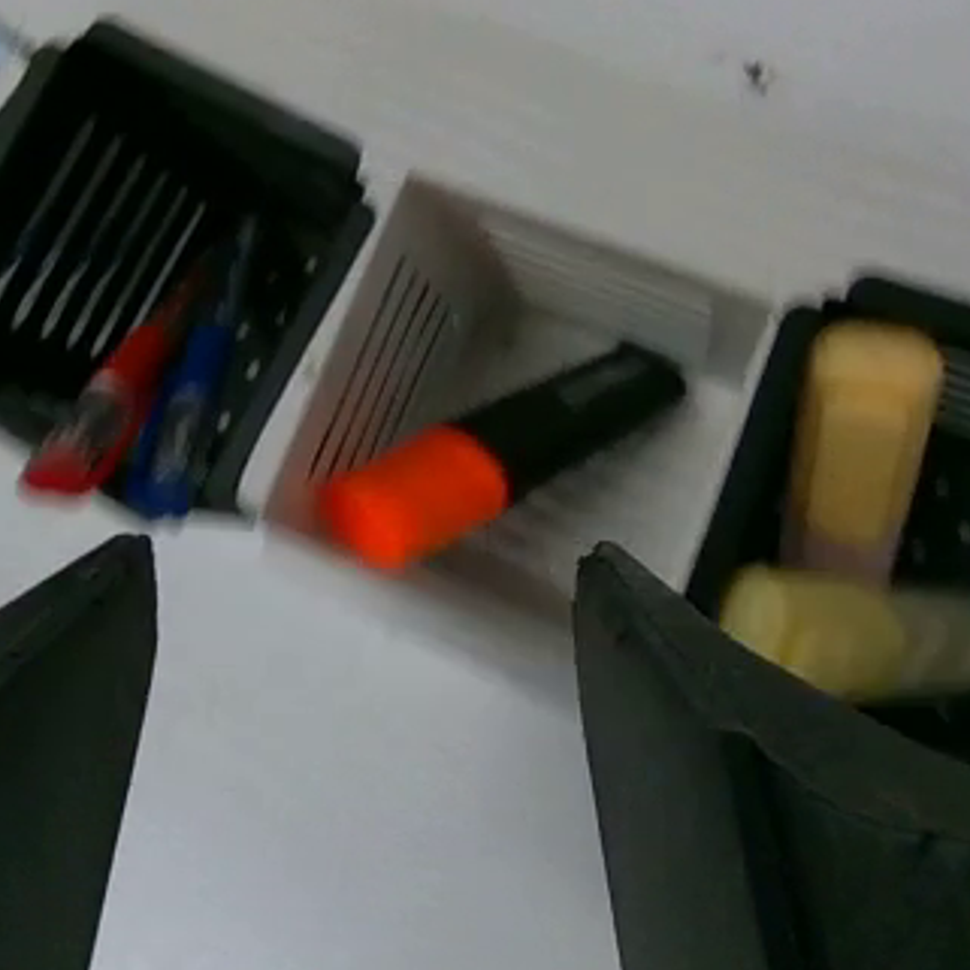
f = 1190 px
Looking at the picture, what's the actual width of the orange-black highlighter, in centimetres?
2.2 centimeters

Distance of the light grey cup from the lens, in centimetres?
26.4 centimeters

Depth to the orange-black highlighter, please. Report lengths in centimetres.
25.8 centimeters

